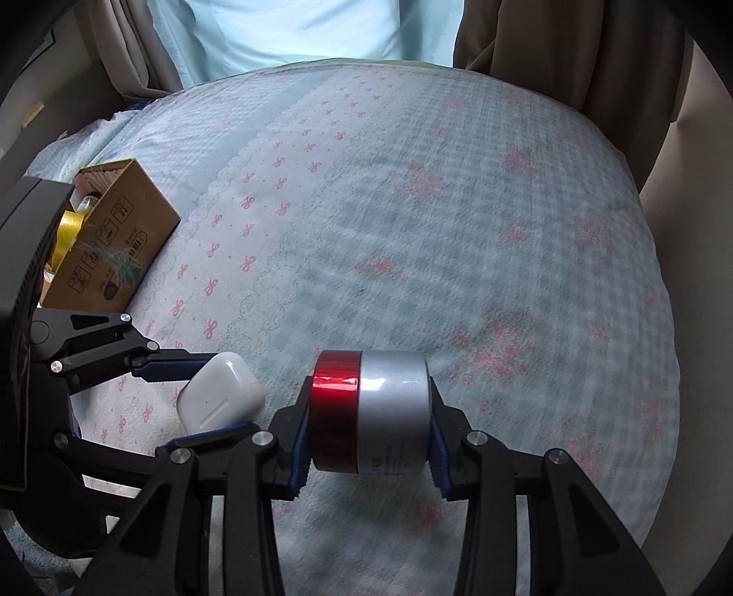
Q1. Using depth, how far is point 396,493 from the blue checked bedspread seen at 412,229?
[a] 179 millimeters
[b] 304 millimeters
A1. [a] 179 millimeters

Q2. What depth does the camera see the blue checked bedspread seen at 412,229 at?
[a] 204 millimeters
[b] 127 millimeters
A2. [a] 204 millimeters

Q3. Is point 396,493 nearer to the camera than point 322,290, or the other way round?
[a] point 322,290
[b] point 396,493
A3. [b] point 396,493

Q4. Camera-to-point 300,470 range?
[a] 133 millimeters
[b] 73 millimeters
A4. [b] 73 millimeters

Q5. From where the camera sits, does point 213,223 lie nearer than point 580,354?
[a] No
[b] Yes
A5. [a] No

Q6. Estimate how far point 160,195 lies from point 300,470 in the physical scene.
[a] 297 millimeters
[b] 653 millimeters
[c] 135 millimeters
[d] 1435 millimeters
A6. [a] 297 millimeters

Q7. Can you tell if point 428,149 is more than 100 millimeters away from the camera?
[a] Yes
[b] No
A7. [a] Yes

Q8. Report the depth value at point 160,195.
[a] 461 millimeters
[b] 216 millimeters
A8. [b] 216 millimeters

